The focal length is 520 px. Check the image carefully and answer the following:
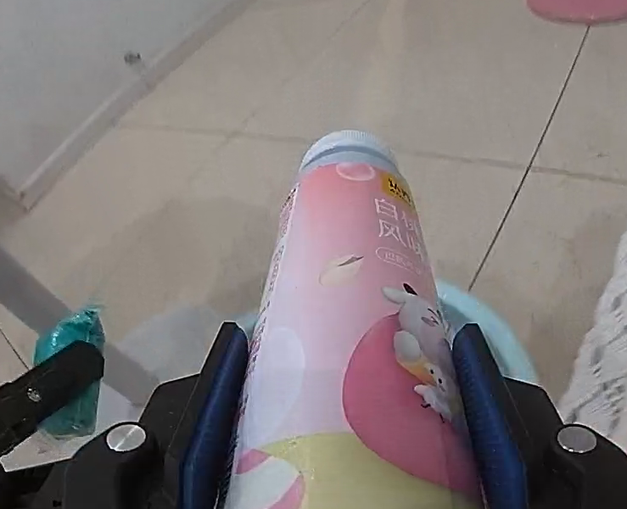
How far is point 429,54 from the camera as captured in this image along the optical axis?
1.219m

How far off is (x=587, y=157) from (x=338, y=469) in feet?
2.885

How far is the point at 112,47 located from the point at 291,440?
201.4 centimetres

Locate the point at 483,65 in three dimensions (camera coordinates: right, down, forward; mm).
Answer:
(386, -431, 1097)

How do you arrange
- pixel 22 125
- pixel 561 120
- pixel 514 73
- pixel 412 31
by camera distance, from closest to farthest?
pixel 561 120 → pixel 514 73 → pixel 412 31 → pixel 22 125

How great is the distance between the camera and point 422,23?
1.345 metres

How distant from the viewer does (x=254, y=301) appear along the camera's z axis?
0.917 meters

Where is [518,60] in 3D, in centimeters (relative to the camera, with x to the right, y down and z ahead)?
(46.1, -43.5, 105.7)

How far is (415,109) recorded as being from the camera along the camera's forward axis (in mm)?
1092

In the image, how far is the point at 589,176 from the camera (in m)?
0.771

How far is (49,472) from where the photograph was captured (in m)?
0.078

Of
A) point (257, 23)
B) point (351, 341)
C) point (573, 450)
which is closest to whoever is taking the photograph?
point (573, 450)

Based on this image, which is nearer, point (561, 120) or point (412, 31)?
point (561, 120)

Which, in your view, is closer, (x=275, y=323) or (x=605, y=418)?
(x=275, y=323)

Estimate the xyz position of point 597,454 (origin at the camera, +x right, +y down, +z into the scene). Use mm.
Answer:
(43, 32, 69)

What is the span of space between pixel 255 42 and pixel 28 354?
127.6 cm

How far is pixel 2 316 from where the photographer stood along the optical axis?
4.193 feet

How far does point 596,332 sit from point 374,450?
7.34 inches

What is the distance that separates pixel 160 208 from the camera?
1265 mm

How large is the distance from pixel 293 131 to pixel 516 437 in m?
1.203

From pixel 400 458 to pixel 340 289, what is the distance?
42mm

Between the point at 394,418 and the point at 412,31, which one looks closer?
the point at 394,418

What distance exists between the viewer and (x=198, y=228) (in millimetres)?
1133
